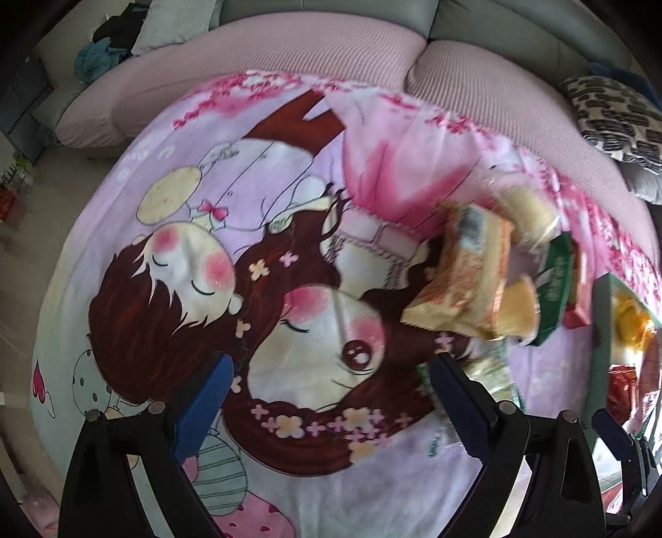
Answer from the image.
> What distance separates the point at (x=434, y=350) from the camera? (in centimeters)
14.8 cm.
> What is the direct line distance between the point at (x=279, y=218) and the point at (x=189, y=185)? (in centimeters)
8.9 cm.
> depth from camera for the point at (x=239, y=437)
(in centimeters)
12.9 cm.
